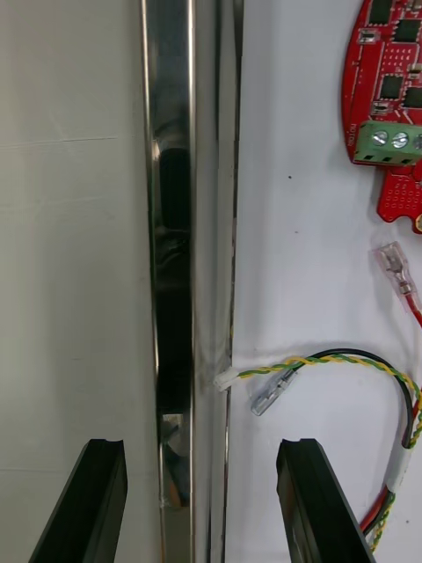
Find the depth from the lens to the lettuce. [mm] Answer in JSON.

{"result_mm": null}

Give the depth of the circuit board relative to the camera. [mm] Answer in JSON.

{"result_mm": 97}

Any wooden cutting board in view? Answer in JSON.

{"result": false}

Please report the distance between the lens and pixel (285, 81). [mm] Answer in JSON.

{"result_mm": 99}

